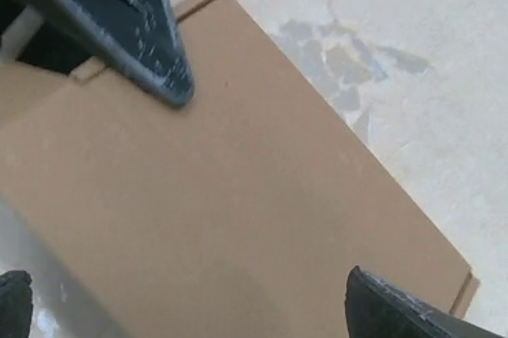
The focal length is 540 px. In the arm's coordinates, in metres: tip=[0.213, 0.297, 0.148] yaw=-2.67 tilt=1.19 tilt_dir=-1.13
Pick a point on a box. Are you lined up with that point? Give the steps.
Box: pixel (215, 222)
Going straight down, the gripper lands at: (178, 306)
Offset right in the picture ≈ 0.014 m
Offset up in the picture ≈ 0.032 m
Picture right, in the arm's axes = (cos(yaw), sin(yaw)) = (cos(-2.67), sin(-2.67)) = (-0.891, -0.454)
Picture up, in the arm's axes = (-sin(yaw), cos(yaw)) = (0.454, -0.891)
Move = offset right × picture right + offset up × picture up = 0.014 × (-0.891, -0.454) + 0.032 × (0.454, -0.891) = (0.002, -0.035) m
Goal = tip + move = (0.213, 0.297) + (0.002, -0.035) = (0.215, 0.262) m
Length of the move = √(0.002² + (-0.035)²) = 0.035 m
Lined up (within 0.02 m)? 0.035 ≥ 0.02, so no
